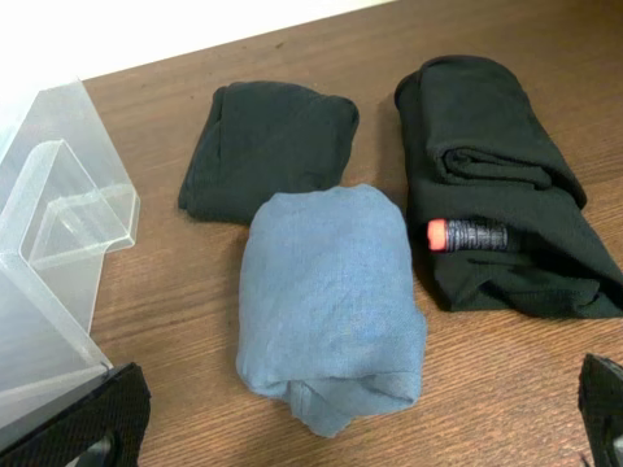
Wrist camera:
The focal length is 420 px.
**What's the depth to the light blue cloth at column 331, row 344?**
0.182 meters

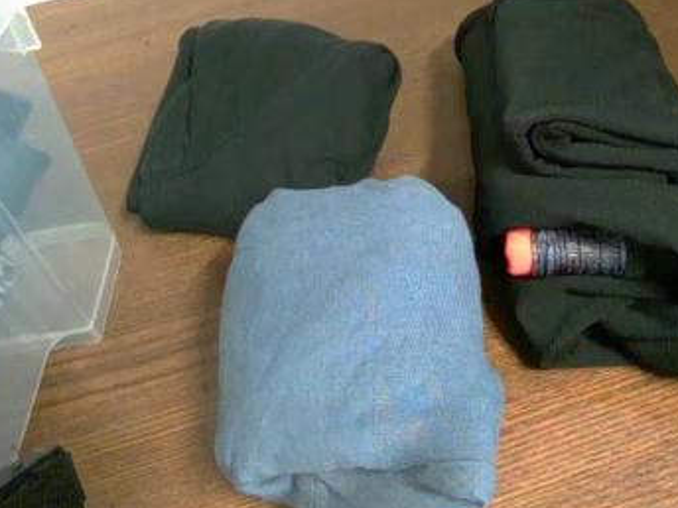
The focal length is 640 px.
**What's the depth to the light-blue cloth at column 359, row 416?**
0.183 meters

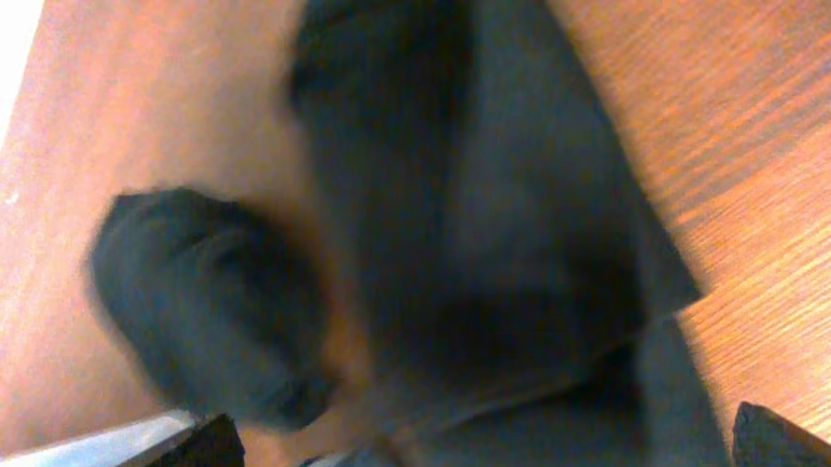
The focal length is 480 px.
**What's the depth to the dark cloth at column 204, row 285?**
0.198 meters

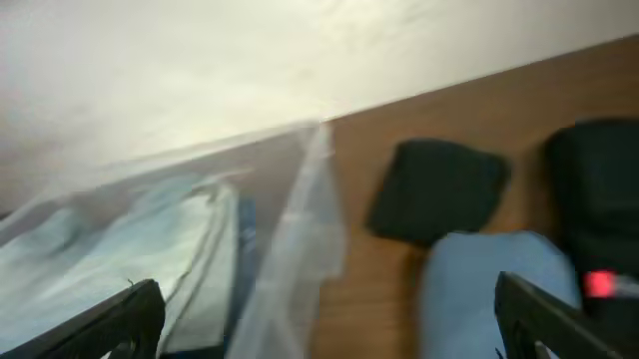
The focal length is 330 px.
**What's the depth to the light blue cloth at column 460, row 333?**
0.195 meters

